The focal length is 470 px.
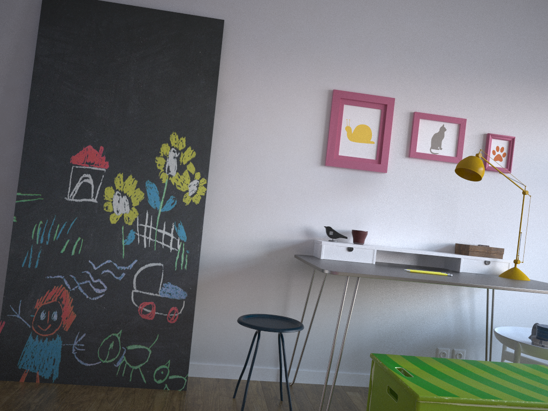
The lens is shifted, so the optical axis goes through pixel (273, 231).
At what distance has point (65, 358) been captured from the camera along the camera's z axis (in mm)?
2409

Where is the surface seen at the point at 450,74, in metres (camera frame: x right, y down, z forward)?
(1.06, -0.94, 2.84)

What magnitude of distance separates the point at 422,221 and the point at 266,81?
1240 millimetres

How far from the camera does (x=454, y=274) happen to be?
2.47 metres

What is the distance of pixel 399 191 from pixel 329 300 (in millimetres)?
768

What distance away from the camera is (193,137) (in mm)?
2564

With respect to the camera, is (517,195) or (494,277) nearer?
(494,277)

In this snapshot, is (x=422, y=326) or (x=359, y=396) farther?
(x=422, y=326)

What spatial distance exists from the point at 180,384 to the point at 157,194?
1007mm

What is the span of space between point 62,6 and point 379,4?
176 cm

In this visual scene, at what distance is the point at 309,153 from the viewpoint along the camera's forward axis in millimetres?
2746

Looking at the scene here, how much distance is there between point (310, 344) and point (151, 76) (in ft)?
5.76

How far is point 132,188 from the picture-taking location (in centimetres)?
250

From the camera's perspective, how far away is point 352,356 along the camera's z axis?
2.83 m

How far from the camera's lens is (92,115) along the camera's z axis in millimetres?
2499

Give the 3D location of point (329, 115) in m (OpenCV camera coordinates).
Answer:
(0.32, -0.68, 2.75)

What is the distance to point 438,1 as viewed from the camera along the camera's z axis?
2.81 meters

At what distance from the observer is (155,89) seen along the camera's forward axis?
2.55 m

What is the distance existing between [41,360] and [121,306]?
469 millimetres

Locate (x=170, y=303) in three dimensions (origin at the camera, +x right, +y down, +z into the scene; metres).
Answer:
(-0.54, 0.38, 2.50)
